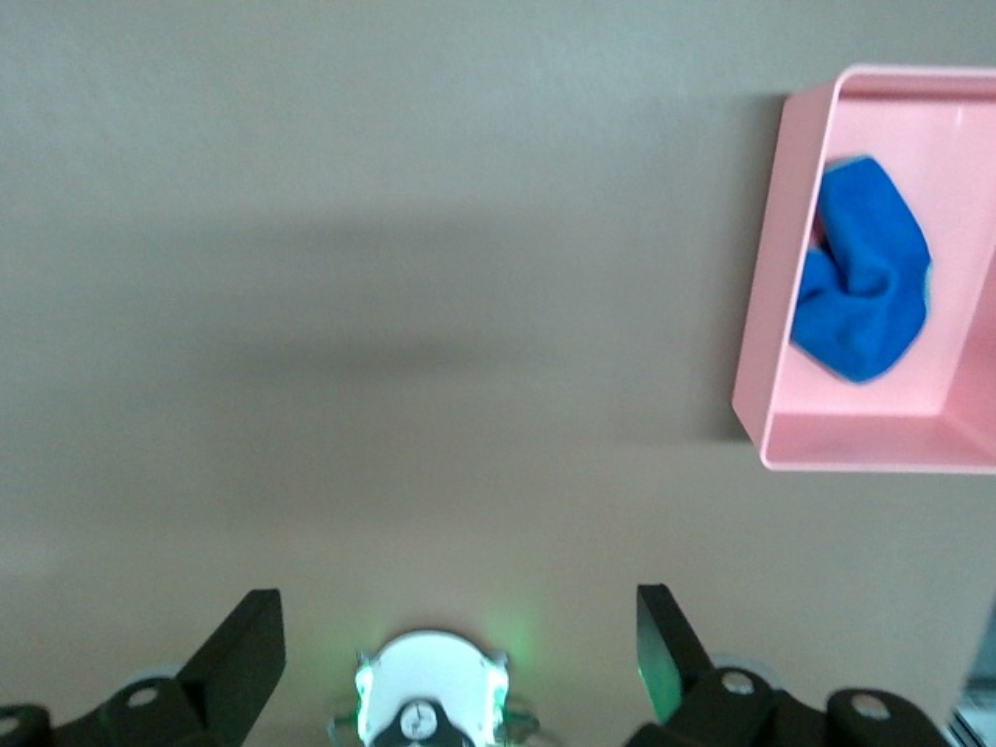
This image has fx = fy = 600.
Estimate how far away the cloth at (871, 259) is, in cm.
53.7
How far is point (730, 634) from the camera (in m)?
0.729
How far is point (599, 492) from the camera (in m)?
0.657
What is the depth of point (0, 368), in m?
0.602
